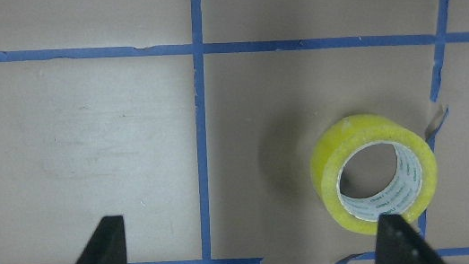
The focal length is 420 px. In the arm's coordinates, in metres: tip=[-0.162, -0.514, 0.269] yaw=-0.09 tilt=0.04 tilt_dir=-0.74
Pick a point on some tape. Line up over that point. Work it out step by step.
Tape: at (408, 193)
Spot straight below the gripper: (227, 98)
Gap right in the image ≈ 0.175 m
Gap up in the image ≈ -0.091 m
Image right, in the arm's axes = (cos(yaw), sin(yaw)) = (cos(-0.09), sin(-0.09)) = (0.996, -0.090)
Image up, in the arm's axes = (-sin(yaw), cos(yaw)) = (0.090, 0.996)
Move = gap right × image right + gap up × image up = 0.175 × (0.996, -0.090) + (-0.091) × (0.090, 0.996) = (0.166, -0.106) m
Goal = tip + move = (-0.162, -0.514) + (0.166, -0.106) = (0.004, -0.620) m
Distance to move = √(0.166² + (-0.106)²) = 0.197 m
Lined up before moving (within 0.02 m)? 0.197 ≥ 0.02, so no
